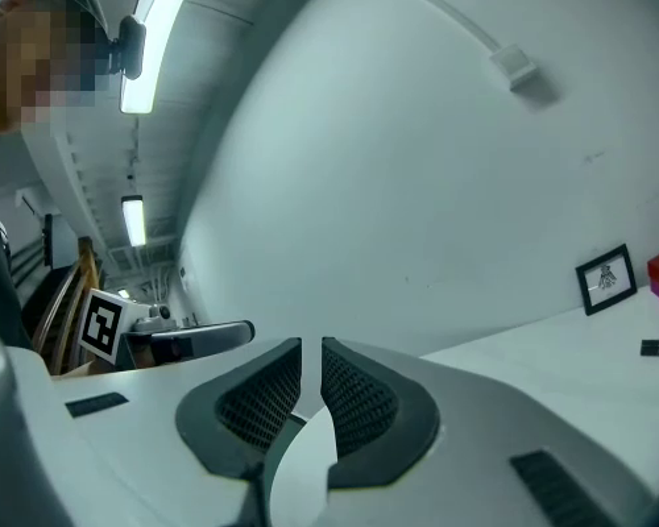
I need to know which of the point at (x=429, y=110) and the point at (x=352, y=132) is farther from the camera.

point at (x=352, y=132)

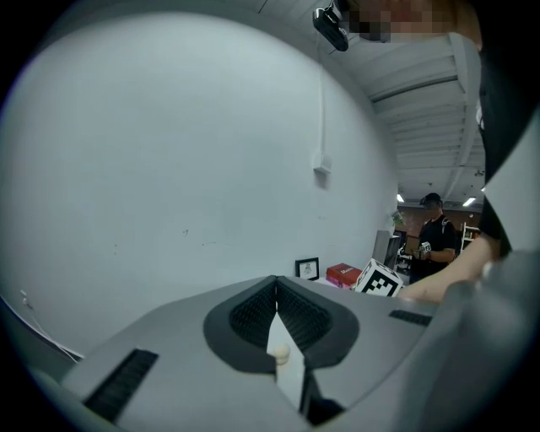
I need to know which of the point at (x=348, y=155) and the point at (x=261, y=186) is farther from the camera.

point at (x=348, y=155)

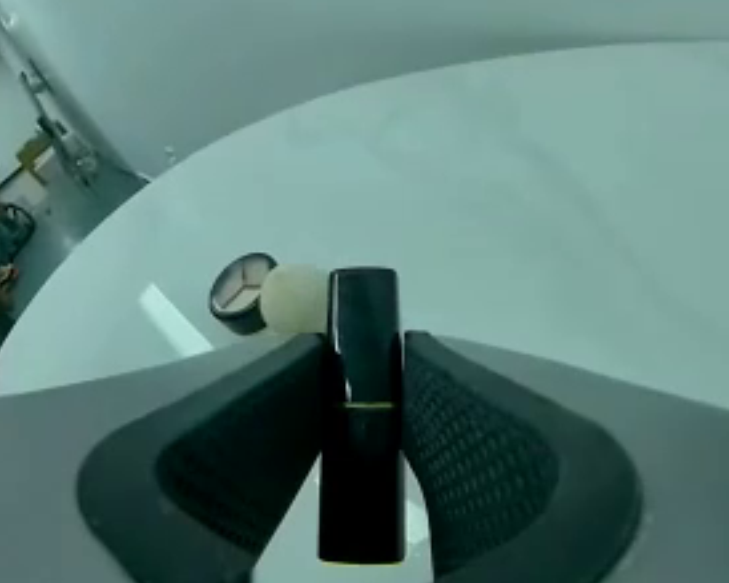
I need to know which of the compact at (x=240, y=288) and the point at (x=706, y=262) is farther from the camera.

compact at (x=240, y=288)

